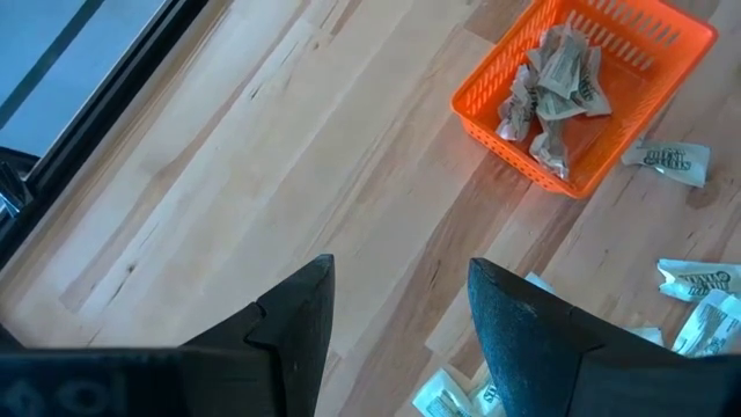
How much reach is still needed along the approach axis to get level with the bin located at (626, 93) (meters)? Return JSON. -> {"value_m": 0.23}
by how far is the bin located at (626, 93) above or below the gripper axis in the wrist cam image
Give it in meters. Return JSON. Count down as positive. -> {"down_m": -0.04}
sideways move needed to align with the bin located at (626, 93) (meters)? Return JSON. Positive means right. -> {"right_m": 0.20}
